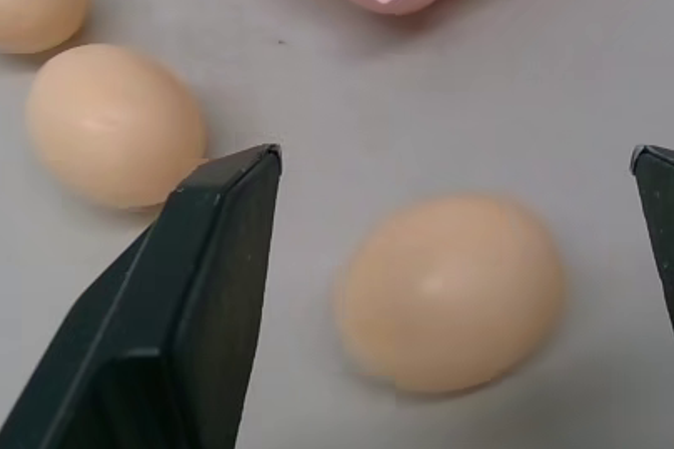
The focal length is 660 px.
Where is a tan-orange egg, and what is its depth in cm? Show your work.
Location: (452, 291)
Opposite edges: (339, 326), (561, 262)
Apparent size = sqrt((561 - 339)^2 + (326 - 262)^2) = 231 px
Actual size ≈ 4.8 cm
Distance from the camera = focal length * actual size / apparent size = 660 * 4.8 / 231 = 13.7 cm
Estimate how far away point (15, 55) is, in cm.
19.1
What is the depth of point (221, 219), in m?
0.073
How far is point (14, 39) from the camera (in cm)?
18.5
